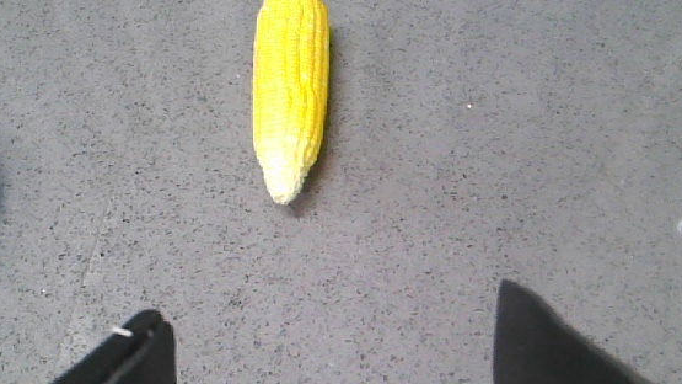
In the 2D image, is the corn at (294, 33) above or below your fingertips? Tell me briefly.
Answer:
In the 2D image, the corn at (294, 33) is above the fingertips.
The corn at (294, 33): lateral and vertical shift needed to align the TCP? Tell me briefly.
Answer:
Just 26 millimeters left and 23 millimeters up.
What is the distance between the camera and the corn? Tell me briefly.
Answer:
The camera is 392 millimeters from the corn.
